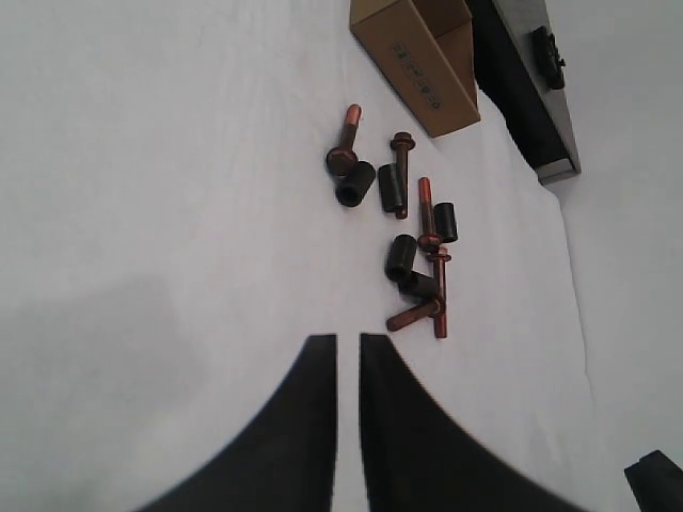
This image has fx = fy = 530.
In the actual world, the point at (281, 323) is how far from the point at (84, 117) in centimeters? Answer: It's about 12.3 centimeters.
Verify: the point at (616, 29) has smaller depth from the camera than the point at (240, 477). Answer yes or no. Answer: No
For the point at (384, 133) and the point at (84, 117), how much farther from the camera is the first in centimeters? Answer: Close to 22.2 centimeters.
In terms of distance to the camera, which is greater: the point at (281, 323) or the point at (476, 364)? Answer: The point at (476, 364) is the more distant one.
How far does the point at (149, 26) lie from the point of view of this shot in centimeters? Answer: The point at (149, 26) sits about 23.1 centimeters away.
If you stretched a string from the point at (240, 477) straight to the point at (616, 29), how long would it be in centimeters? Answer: Straight line: 118.8 centimeters.
